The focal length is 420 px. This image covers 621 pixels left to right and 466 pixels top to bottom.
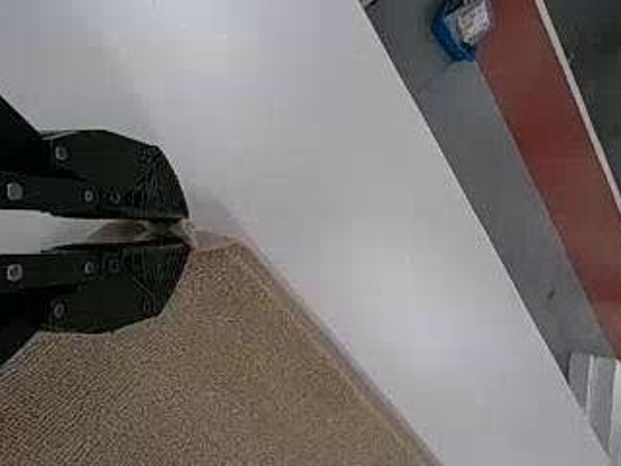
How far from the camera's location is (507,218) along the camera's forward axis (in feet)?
6.17

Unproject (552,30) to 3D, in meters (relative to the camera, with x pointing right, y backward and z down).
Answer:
(1.408, -2.362, -1.183)

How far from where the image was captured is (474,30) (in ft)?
5.50

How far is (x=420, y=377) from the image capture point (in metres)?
0.32

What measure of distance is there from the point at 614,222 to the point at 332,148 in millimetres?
3033

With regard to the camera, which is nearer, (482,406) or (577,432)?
(482,406)

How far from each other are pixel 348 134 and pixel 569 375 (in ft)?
7.50

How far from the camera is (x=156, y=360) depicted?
21.3 centimetres

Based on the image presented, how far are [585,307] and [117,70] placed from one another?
2.65 meters

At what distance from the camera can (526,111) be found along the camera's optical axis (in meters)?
2.08

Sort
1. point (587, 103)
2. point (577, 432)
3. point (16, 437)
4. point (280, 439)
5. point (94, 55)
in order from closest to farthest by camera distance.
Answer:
1. point (16, 437)
2. point (94, 55)
3. point (280, 439)
4. point (577, 432)
5. point (587, 103)

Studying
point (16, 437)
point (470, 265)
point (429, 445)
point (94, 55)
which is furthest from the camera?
point (470, 265)

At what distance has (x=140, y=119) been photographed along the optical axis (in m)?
0.22

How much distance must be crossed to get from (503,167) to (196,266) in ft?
6.41

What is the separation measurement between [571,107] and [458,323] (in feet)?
8.66

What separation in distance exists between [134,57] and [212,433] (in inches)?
7.91

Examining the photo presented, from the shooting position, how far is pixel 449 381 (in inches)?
13.25

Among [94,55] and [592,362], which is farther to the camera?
[592,362]

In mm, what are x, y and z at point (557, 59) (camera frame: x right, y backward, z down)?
(1450, -2377, -1019)

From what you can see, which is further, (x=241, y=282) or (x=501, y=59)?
(x=501, y=59)

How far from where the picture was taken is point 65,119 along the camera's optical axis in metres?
0.20

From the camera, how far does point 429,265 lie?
13.21 inches

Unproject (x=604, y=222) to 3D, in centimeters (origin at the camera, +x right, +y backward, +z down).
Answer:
(184.0, -253.1, -6.7)
